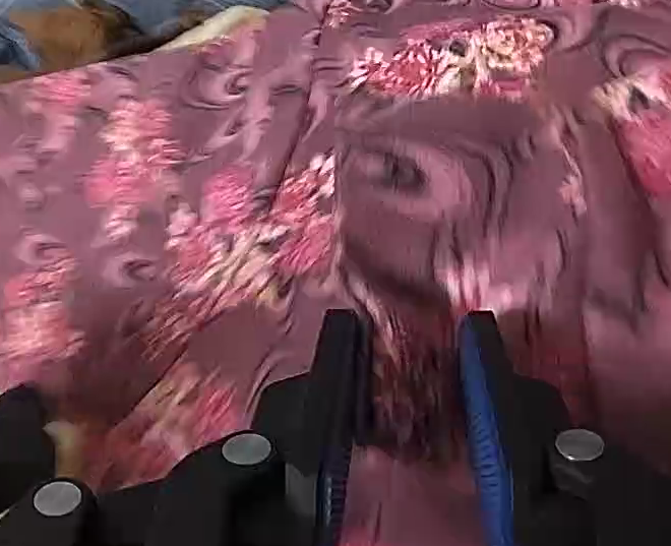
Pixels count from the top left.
camera-to-point at (143, 472) distance ... 19.6 cm.
camera-to-point at (173, 27) distance ... 32.6 cm.
camera-to-point at (256, 189) distance ... 23.2 cm.
camera-to-point at (51, 186) distance ... 28.6 cm.
camera-to-point at (109, 376) distance ... 23.0 cm.
camera-to-point at (409, 206) distance ... 18.7 cm.
